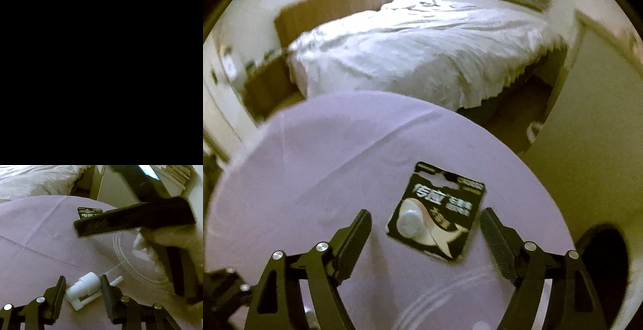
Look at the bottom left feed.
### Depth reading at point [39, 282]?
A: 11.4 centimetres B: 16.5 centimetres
A

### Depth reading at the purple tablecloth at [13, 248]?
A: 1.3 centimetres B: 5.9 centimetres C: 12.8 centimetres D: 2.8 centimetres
C

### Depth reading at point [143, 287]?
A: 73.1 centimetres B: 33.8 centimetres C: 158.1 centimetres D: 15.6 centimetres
D

